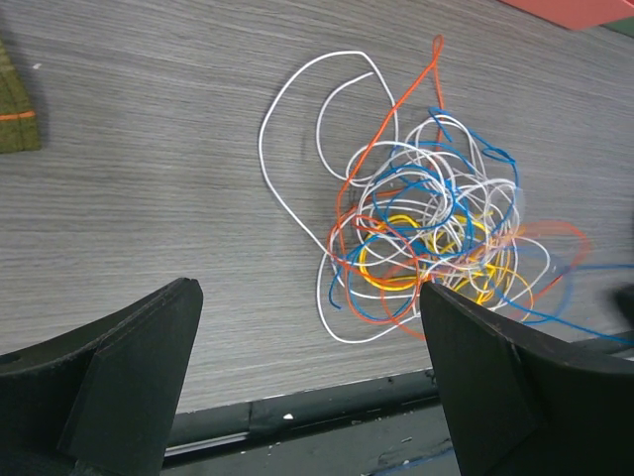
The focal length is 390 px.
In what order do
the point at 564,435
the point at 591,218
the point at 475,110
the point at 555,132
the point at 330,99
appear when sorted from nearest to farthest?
the point at 564,435 < the point at 330,99 < the point at 475,110 < the point at 555,132 < the point at 591,218

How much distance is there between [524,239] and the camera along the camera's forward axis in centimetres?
39.8

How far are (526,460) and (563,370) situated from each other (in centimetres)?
2.6

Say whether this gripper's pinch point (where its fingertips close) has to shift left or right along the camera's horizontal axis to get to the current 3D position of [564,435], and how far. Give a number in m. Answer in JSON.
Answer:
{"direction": "right", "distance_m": 0.045}

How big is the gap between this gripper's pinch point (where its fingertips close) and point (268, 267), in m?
0.133

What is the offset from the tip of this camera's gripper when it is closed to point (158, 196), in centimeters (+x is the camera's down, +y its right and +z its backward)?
(-4.5, -9.4, -8.7)

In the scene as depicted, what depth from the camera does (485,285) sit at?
14.55 inches

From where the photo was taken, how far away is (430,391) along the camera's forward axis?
1.329 feet

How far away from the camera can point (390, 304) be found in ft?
1.103

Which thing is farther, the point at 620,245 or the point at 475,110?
the point at 620,245

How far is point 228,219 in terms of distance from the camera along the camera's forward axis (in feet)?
0.848

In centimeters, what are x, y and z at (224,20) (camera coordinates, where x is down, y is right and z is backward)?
(-13.2, -5.6, -23.3)

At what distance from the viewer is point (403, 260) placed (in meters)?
0.331

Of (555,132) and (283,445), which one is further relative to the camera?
(555,132)

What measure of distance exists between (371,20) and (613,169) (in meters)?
0.353

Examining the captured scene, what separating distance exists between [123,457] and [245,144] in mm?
199

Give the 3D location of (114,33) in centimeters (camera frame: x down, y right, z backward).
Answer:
(-11.3, -11.1, -21.0)

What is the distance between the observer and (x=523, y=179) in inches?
14.90

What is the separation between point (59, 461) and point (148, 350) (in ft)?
0.110

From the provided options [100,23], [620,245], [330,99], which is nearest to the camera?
[100,23]

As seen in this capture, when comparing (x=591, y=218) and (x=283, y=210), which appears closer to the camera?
(x=283, y=210)

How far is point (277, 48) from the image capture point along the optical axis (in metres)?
0.250

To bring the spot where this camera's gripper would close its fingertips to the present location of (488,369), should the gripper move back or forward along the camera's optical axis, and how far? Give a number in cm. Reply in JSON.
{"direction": "back", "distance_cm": 5.9}

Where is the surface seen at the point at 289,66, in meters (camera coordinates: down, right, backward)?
(-0.114, -0.019, -0.256)

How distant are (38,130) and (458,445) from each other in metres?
0.240

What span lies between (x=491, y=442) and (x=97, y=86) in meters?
0.241

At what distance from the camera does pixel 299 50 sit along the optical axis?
10.09 inches
